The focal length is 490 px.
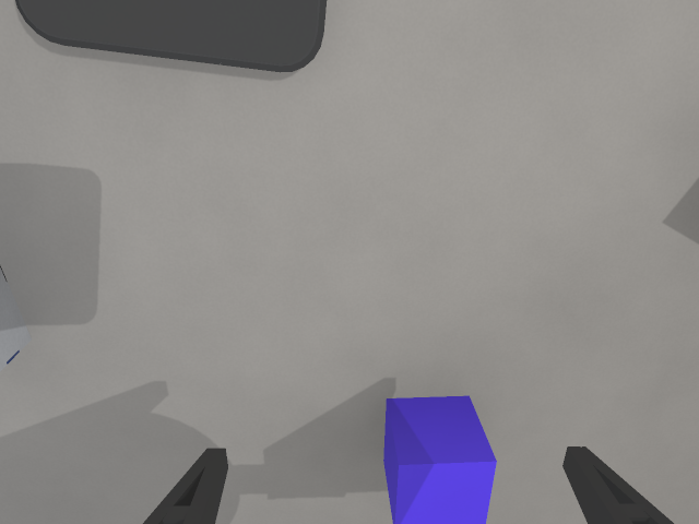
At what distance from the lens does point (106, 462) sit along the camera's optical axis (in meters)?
0.17

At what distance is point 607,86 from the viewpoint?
12.9 cm

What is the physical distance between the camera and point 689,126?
5.31 inches

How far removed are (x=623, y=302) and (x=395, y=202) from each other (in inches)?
3.28

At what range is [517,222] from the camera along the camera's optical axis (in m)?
0.14

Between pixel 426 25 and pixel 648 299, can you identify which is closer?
pixel 426 25

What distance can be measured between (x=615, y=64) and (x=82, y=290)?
0.16m

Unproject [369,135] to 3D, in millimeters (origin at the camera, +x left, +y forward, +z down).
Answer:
(-5, 131, -34)

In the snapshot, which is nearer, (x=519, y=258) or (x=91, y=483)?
(x=519, y=258)

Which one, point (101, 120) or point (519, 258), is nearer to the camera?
point (101, 120)

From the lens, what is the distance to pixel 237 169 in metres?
0.13

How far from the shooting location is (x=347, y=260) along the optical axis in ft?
0.48

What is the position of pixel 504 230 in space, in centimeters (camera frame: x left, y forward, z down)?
(-4.6, 14.5, -0.9)

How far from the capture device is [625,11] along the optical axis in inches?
4.80

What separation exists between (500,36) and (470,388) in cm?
11.1

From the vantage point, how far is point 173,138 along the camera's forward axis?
12.9 centimetres

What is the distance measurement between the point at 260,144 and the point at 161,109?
26 mm
